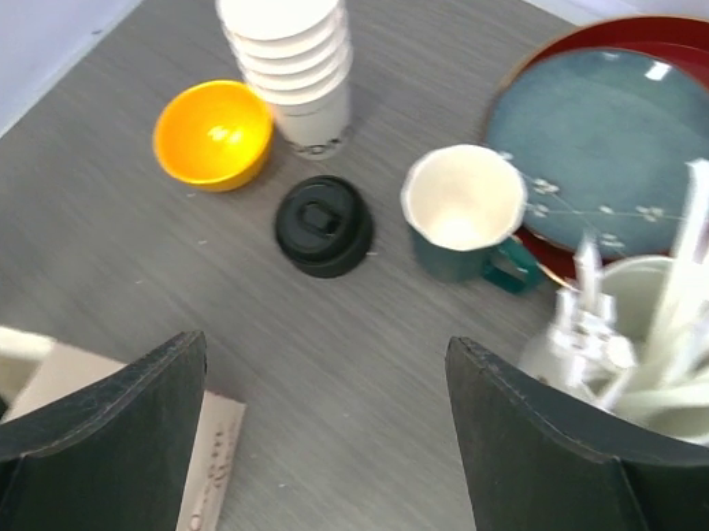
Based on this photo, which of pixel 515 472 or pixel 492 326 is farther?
pixel 492 326

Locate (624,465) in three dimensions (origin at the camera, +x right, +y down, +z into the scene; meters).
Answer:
(0.031, 0.023, 0.062)

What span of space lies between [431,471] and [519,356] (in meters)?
0.120

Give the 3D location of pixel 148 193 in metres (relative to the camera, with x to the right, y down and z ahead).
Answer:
(-0.213, -0.074, 0.549)

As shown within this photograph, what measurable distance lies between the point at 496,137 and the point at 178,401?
43.6 cm

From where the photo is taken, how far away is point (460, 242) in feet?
1.564

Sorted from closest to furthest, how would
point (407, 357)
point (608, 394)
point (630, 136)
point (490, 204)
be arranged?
point (608, 394), point (490, 204), point (407, 357), point (630, 136)

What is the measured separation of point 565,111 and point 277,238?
0.957ft

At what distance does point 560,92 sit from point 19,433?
53.2cm

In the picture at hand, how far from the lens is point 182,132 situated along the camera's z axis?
0.526m

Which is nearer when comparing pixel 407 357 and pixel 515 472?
pixel 515 472

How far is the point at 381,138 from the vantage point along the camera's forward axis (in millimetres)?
541

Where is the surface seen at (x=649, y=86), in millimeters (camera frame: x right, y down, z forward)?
(266, -161, 496)

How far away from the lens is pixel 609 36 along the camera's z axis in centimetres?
52.7

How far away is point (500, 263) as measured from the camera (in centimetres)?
40.2

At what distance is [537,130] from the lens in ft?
1.656

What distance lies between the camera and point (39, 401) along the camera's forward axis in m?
0.216

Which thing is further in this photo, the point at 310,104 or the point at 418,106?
the point at 418,106

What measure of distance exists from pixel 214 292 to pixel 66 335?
152mm

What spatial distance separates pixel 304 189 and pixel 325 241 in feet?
0.185

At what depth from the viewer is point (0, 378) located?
370 mm

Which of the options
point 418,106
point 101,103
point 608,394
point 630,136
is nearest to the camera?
point 608,394

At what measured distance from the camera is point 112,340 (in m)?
0.496
